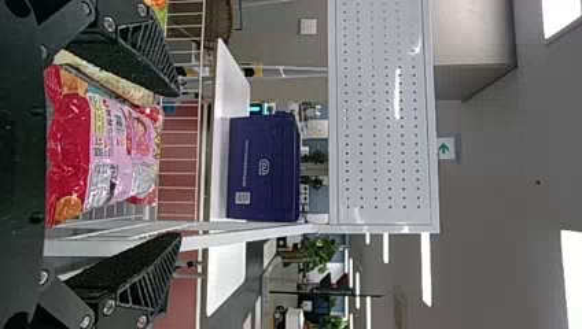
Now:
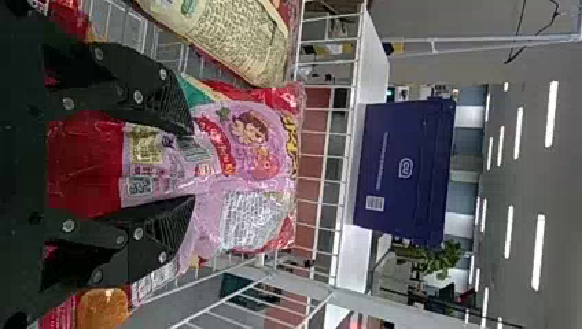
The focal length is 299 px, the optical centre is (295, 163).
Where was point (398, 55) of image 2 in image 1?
[259, 77]
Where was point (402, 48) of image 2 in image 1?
[262, 72]
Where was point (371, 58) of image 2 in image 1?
[230, 80]
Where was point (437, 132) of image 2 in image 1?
[283, 137]
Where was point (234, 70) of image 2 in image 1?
[124, 96]
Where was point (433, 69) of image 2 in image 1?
[288, 89]
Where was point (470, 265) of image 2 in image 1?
[344, 257]
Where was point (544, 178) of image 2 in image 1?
hidden
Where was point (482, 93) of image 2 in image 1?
hidden
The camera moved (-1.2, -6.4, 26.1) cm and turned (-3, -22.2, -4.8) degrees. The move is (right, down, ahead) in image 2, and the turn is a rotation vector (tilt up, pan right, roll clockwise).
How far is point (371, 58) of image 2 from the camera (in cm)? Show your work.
In image 1: (230, 80)
Lens distortion: small
With the camera's turn undone = (230, 80) rotated by (3, 22.2, 4.8) degrees = (355, 63)
Disparity in x = 355 − 371 = -16 px
Pixels from centre = 355 − 295 = 60 px
Depth = (focal length × move right − pixels from centre × move ahead) ÷ disparity = (299 × (-1.2) − 60 × 26.1) ÷ (-16) = (-358.8 − 1566) ÷ (-16) = -1924.8 ÷ (-16) = 120.3 cm
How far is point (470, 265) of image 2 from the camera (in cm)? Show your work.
In image 1: (344, 257)
Lens distortion: small
With the camera's turn undone = (344, 257) rotated by (3, 22.2, 4.8) degrees = (467, 262)
Disparity in x = 467 − 470 = -3 px, too small to triangulate
Depth ≈ 818.5 cm
